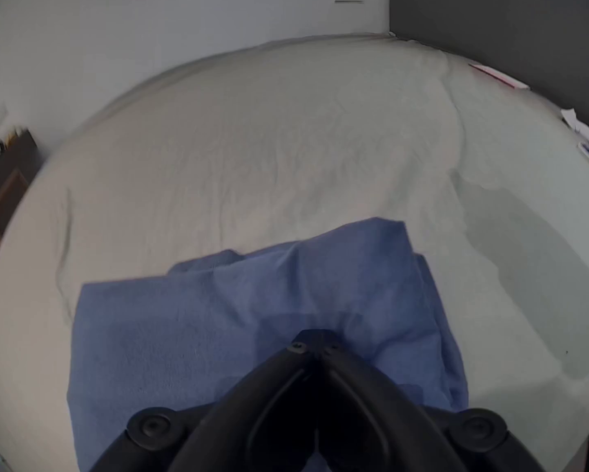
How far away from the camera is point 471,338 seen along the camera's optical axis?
11.2cm

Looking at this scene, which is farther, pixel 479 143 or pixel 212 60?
pixel 212 60

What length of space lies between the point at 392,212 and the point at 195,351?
178 mm

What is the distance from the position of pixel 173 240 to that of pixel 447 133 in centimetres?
34.6

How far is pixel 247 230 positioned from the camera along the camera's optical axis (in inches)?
7.51

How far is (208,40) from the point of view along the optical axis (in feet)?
2.730

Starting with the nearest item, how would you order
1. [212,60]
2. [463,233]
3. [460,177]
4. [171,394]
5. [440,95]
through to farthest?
[171,394] < [463,233] < [460,177] < [440,95] < [212,60]

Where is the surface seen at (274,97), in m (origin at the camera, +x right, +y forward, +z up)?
(-0.040, 0.367, 0.247)

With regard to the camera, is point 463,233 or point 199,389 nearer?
point 199,389

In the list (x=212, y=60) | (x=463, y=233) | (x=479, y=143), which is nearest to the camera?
(x=463, y=233)

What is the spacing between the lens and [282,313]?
0.406ft

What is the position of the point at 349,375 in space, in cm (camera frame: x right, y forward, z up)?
(1.8, 6.9, -4.8)

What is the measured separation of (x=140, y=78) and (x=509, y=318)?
4.882ft

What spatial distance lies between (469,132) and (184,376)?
16.02 inches

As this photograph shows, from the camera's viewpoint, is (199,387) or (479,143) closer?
(199,387)

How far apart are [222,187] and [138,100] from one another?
0.824 meters

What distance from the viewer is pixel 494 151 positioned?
21.0 centimetres

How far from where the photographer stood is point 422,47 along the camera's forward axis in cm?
67.8

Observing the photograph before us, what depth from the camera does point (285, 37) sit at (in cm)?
92.1

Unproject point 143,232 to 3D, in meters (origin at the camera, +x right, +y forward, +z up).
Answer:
(-0.159, 0.213, 0.002)

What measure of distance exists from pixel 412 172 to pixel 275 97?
28.8 centimetres

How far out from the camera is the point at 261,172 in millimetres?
235

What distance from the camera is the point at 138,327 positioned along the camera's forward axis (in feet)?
0.461
